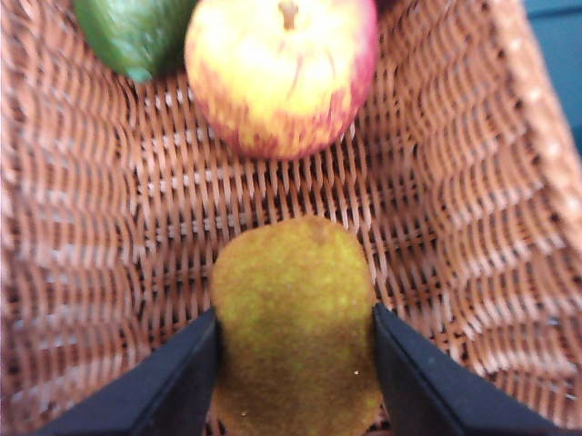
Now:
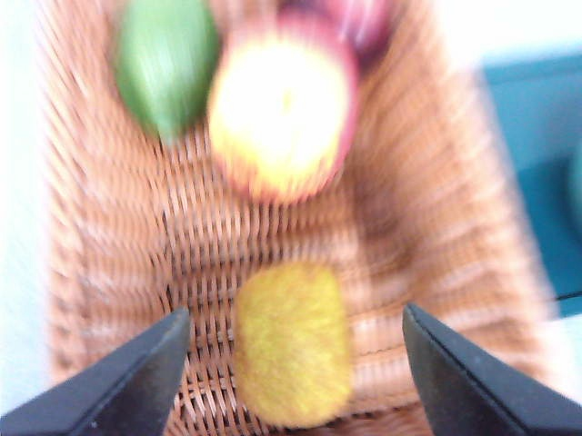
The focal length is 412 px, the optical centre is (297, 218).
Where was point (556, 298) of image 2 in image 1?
out of view
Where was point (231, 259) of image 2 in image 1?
[218, 227]
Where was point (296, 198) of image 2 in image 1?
[297, 149]
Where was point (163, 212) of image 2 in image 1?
[133, 166]
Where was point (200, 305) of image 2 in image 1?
[179, 283]
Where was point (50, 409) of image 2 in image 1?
on the gripper
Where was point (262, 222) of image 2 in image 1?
[257, 182]
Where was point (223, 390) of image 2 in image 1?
hidden
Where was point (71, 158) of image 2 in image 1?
[1, 92]
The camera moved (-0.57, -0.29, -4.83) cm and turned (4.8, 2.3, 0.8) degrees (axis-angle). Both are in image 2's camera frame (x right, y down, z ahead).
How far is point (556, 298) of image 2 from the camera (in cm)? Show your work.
Match in image 1: out of view, so can't triangulate
Depth: about 23.8 cm
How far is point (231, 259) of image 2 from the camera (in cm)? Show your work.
Match in image 1: (218, 227)
Lens distortion: small
With the camera's turn undone = (218, 227) rotated by (-4.8, -2.3, -0.8) degrees = (201, 263)
Disparity in x = 201 - 231 = -30 px
Pixels from centre = 201 - 297 = -96 px
Depth = (focal length * move right - pixels from centre * move ahead) / disparity = (412 * (-0.57) - (-96) * (-4.83)) / (-30) = (-234.84 - 463.68) / (-30) = -698.52 / (-30) = 23.3 cm
